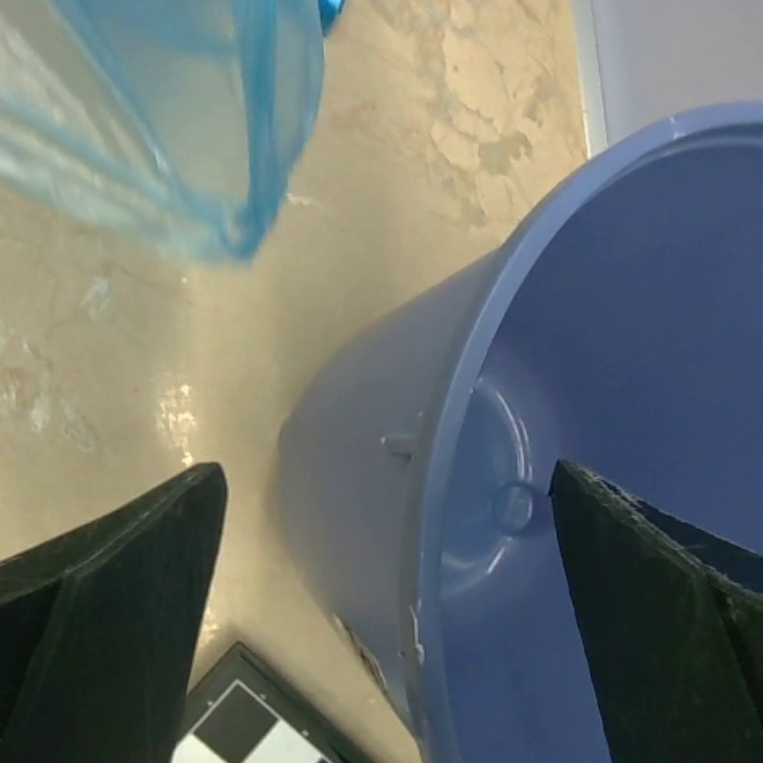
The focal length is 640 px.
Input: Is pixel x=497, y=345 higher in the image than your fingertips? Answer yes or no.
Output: Yes.
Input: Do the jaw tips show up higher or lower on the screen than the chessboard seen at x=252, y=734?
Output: In the photo, the jaw tips appear higher than the chessboard seen at x=252, y=734.
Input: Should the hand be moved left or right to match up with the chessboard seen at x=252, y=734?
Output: Pretty sure it's left.
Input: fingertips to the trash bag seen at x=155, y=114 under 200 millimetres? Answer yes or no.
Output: no
